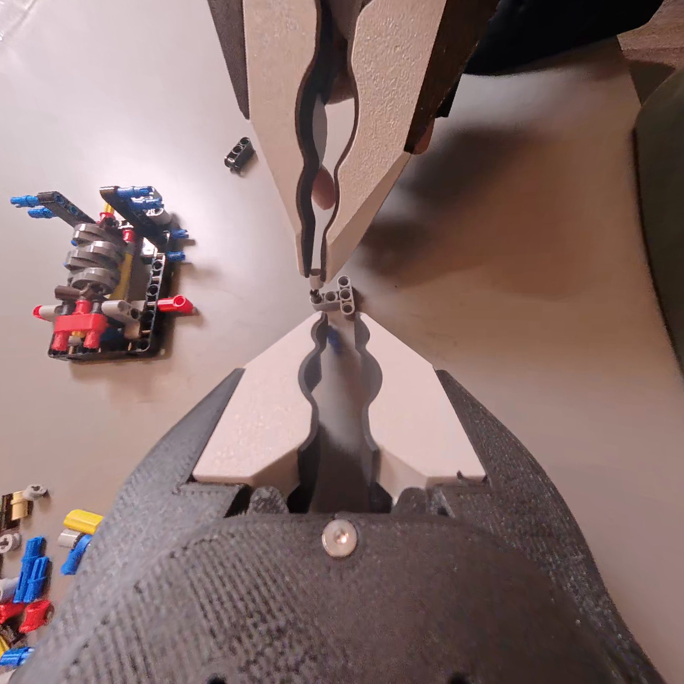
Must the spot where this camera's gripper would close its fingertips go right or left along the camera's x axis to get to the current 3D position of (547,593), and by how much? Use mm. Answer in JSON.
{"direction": "right", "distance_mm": 31}

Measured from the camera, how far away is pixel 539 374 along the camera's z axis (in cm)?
14.5

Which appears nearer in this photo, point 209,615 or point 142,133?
point 209,615

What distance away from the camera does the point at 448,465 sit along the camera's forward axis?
67mm

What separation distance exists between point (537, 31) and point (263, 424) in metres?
0.302

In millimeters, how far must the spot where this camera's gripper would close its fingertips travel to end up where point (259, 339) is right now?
48

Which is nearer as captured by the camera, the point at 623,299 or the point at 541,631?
the point at 541,631

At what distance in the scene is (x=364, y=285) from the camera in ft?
0.540

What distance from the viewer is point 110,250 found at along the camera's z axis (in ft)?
0.492

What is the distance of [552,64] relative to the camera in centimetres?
20.2

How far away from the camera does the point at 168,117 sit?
212 millimetres

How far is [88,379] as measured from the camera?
0.158m

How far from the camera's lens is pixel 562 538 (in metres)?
0.054

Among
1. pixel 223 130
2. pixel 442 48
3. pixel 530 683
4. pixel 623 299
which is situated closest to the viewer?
pixel 530 683

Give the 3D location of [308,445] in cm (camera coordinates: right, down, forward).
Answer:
(-0.8, 2.6, 7.1)

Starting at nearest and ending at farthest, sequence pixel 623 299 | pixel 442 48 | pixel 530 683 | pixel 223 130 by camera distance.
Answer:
pixel 530 683, pixel 442 48, pixel 623 299, pixel 223 130

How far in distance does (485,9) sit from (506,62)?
0.570ft

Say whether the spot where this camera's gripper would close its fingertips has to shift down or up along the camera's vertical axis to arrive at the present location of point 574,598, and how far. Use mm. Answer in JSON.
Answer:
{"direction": "down", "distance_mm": 56}

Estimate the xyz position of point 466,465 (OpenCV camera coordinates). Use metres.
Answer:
(0.029, 0.029, 0.066)

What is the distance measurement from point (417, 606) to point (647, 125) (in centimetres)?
26.8

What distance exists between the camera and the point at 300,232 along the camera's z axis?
125 millimetres

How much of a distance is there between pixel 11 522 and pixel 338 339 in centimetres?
18.0

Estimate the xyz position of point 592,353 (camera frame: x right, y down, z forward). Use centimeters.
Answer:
(12.7, 0.6, 14.6)

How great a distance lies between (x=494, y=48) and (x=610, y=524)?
28.9 cm

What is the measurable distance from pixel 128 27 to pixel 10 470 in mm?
347

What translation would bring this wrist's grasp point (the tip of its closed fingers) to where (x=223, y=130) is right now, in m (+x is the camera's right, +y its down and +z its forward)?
(-0.085, -0.137, 0.052)

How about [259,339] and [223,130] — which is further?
[223,130]
